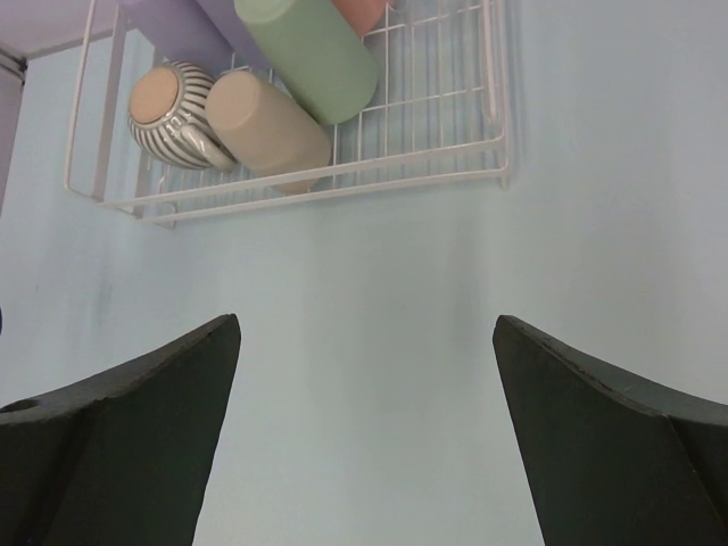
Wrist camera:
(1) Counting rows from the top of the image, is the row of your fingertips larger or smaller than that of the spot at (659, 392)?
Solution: smaller
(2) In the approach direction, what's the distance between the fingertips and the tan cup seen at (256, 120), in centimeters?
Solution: approximately 22.8cm
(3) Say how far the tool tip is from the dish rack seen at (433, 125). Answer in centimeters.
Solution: approximately 34.3cm
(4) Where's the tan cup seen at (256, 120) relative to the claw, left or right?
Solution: left
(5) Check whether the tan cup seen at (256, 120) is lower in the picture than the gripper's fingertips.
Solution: no
